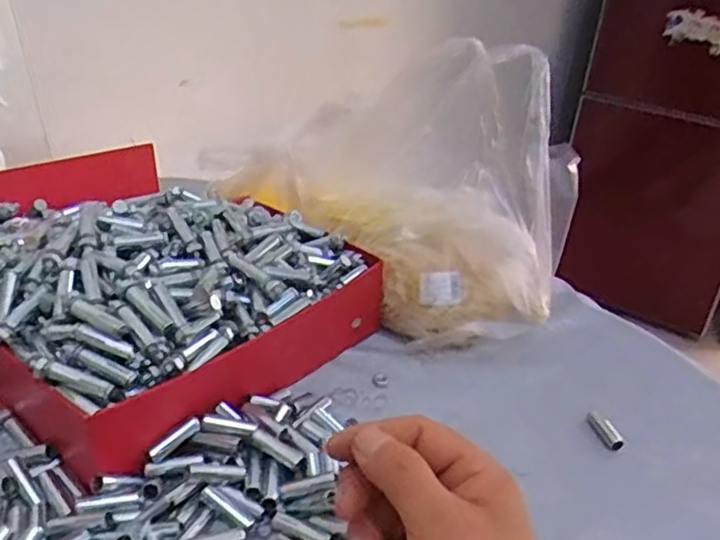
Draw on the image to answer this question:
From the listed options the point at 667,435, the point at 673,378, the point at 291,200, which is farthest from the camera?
the point at 291,200

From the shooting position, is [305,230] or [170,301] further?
[305,230]

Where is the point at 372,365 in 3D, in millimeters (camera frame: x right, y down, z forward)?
(11, 85, 605)

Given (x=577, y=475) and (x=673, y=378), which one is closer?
(x=577, y=475)

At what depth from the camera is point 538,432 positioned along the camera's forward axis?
54.8 cm

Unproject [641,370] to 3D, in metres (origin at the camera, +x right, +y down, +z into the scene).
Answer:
(0.261, 0.093, 0.625)

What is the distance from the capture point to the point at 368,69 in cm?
119.8

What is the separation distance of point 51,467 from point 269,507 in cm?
15.2

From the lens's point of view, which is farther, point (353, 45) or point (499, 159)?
point (353, 45)

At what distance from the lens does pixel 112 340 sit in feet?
1.477

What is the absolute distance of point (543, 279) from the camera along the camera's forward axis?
62.5 cm

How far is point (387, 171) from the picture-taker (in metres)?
0.684

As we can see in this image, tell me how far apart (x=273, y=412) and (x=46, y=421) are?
0.540 feet

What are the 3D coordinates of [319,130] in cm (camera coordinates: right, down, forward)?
(-4.1, -14.3, 69.0)

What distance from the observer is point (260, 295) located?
0.530 m

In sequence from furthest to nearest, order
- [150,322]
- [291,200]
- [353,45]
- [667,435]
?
[353,45], [291,200], [667,435], [150,322]

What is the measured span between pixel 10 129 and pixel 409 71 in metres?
0.441

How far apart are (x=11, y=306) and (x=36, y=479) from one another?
126 millimetres

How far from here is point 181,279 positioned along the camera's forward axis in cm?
51.3

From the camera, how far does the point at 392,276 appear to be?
60.7cm

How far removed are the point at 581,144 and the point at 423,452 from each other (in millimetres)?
2435

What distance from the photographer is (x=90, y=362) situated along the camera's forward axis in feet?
1.470

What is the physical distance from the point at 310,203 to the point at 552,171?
24.9 cm
